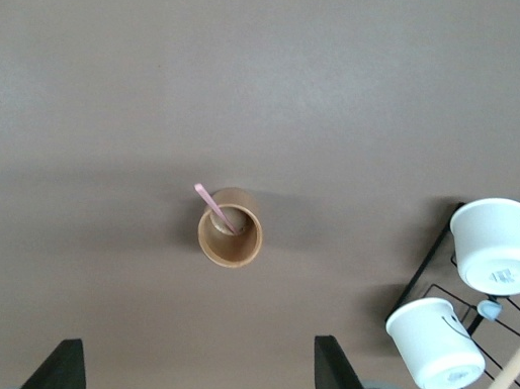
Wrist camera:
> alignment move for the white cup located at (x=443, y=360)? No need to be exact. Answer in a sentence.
Getting the TCP in line with the white cup located at (x=443, y=360) takes 272 mm to the right and 165 mm down.
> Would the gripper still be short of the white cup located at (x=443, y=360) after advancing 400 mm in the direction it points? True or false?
false
